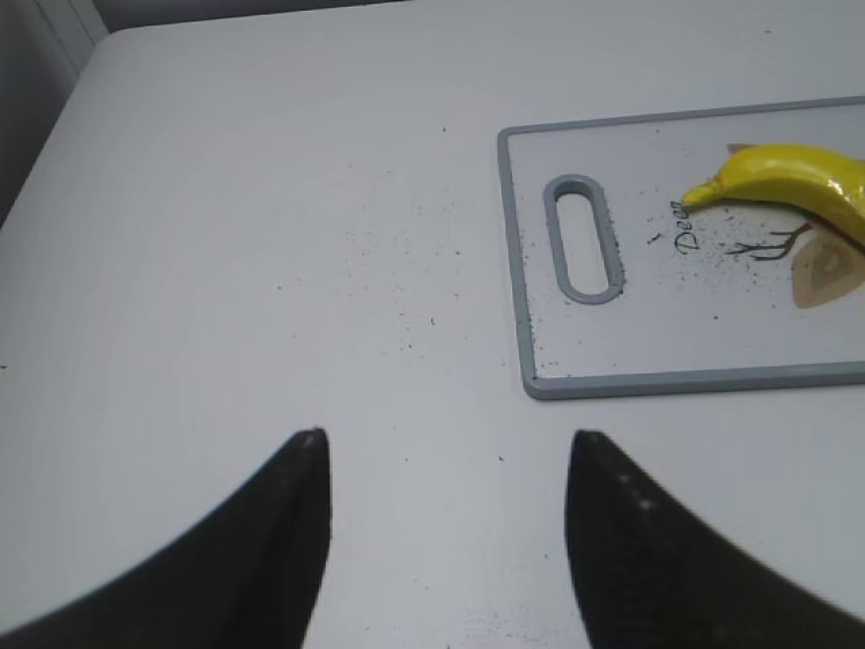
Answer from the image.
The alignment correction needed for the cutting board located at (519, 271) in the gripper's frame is 49 millimetres to the right and 54 millimetres down.
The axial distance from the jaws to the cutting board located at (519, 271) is 298 millimetres.
